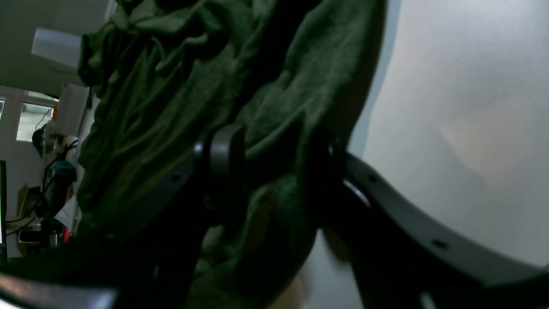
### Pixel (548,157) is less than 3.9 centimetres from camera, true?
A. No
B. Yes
A.

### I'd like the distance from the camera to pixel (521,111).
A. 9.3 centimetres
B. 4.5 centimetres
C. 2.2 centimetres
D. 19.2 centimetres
A.

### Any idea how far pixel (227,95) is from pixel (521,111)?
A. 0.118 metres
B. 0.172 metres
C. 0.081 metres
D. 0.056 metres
B.

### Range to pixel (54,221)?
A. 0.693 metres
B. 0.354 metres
A.

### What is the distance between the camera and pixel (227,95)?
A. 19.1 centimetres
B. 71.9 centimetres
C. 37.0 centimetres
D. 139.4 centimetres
A.

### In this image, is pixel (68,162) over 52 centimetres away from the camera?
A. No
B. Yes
B.

